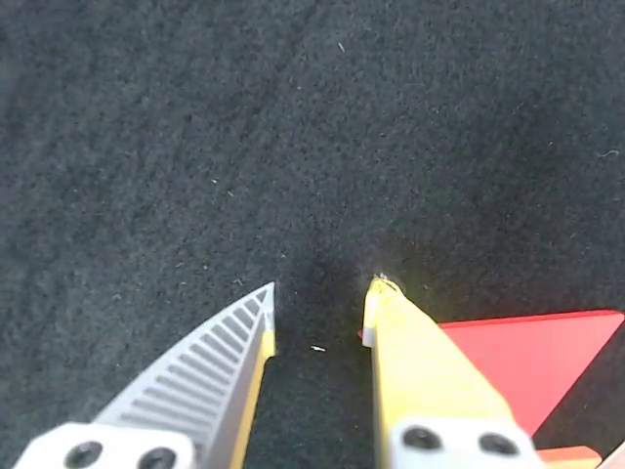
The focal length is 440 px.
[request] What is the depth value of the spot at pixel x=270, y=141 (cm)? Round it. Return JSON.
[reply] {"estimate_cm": 14}
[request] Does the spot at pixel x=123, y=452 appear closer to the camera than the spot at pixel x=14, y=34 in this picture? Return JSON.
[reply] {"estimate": true}
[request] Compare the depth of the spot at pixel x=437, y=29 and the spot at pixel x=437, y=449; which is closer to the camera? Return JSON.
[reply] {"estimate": "spot at pixel x=437, y=449"}
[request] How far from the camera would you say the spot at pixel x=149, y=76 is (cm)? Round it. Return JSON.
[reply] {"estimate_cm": 14}
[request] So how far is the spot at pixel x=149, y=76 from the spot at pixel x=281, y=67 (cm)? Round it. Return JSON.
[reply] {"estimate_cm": 4}
